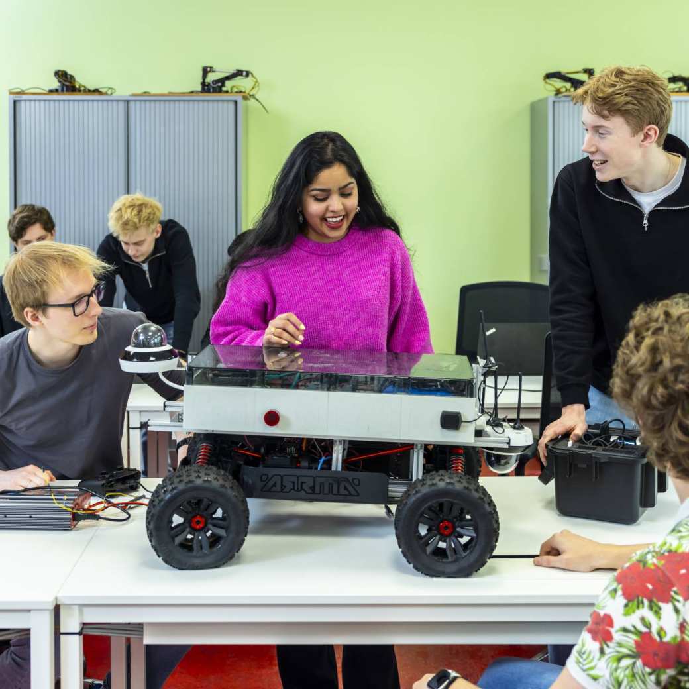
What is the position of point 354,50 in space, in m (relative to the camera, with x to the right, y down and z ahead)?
(0.05, -1.65, 5.00)

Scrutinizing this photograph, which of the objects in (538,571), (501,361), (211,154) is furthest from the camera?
(211,154)

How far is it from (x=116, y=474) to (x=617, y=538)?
3.42 ft

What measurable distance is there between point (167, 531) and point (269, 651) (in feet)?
4.29

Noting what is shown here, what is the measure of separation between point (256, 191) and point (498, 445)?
3.72 m

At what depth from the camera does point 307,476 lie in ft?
5.32

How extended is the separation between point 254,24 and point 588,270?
348 centimetres

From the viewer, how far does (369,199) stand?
206cm

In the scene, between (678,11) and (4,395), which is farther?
(678,11)

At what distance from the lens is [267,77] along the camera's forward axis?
5.00 metres

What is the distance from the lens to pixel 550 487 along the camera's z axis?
2039 mm

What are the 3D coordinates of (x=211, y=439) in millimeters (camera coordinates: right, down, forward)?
(-248, 176, 1657)

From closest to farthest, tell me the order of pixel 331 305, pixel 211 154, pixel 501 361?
1. pixel 331 305
2. pixel 501 361
3. pixel 211 154

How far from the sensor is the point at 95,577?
1.47 m

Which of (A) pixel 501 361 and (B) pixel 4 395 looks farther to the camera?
(A) pixel 501 361

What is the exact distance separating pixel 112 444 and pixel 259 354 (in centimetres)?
60

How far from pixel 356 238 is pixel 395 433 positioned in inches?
24.7

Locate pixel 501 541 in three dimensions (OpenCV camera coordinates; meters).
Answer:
(0.30, 0.37, 1.68)

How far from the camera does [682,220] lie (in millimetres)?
1992

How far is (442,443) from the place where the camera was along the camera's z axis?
5.19 ft

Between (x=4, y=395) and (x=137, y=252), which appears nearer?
(x=4, y=395)

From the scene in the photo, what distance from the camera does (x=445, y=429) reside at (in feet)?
5.14

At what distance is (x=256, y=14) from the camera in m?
4.96
